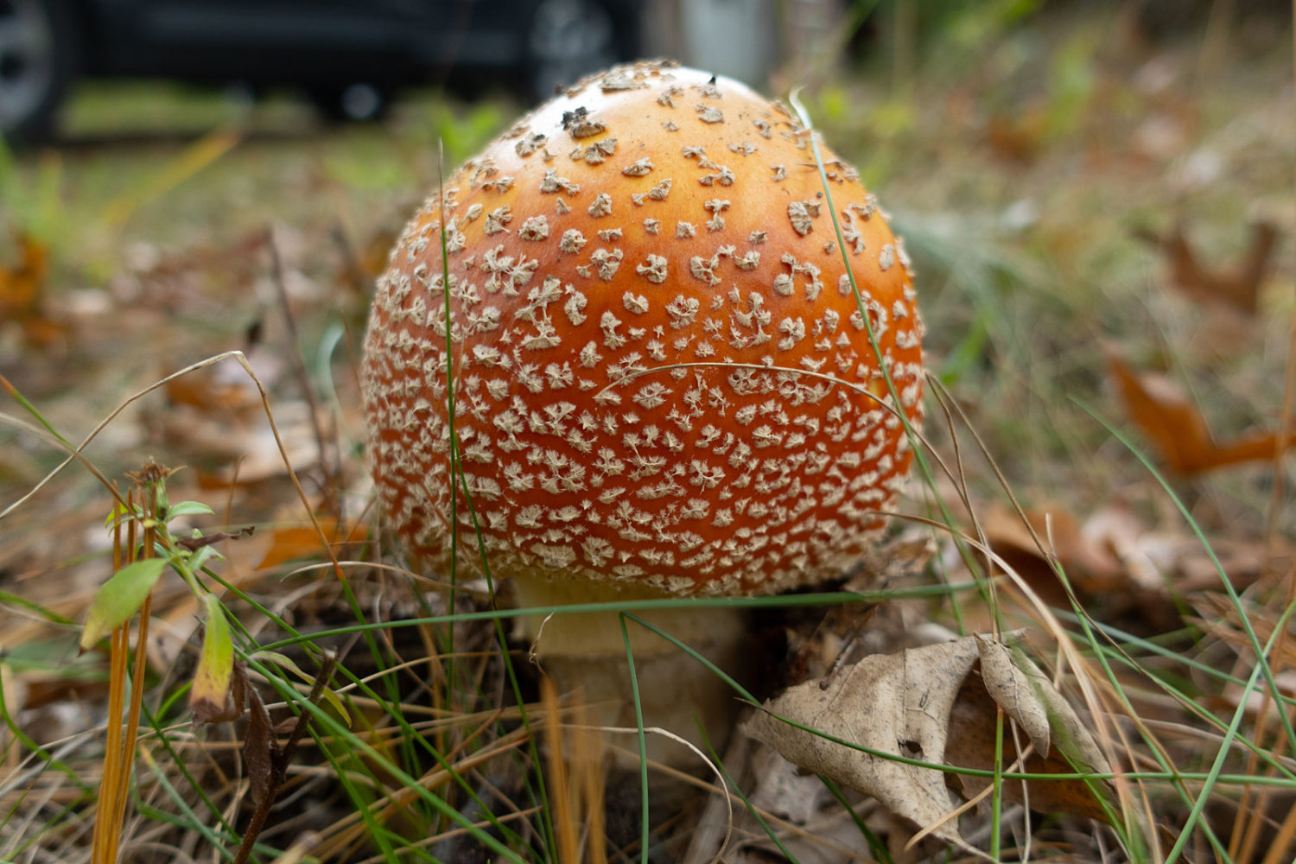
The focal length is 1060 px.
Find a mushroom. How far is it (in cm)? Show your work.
Pixel: (647, 373)
Opposite edges: (606, 721), (678, 67)
Span in the image = √((678 - 606)² + (721 - 67)²) = 658 px
Actual span ≈ 10.0 cm
Depth = focal length × actual span / span in the image = 1060 × 10.0 / 658 = 16.1 cm
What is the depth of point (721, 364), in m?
0.152
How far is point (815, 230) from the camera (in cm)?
16.2
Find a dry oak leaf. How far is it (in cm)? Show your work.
Pixel: (917, 724)
Opposite edges: (751, 734), (1072, 711)
Span in the image = √((1072 - 751)² + (734 - 711)²) = 322 px
Actual span ≈ 4.6 cm
Depth = focal length × actual span / span in the image = 1060 × 4.6 / 322 = 15.1 cm
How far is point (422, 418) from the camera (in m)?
0.163
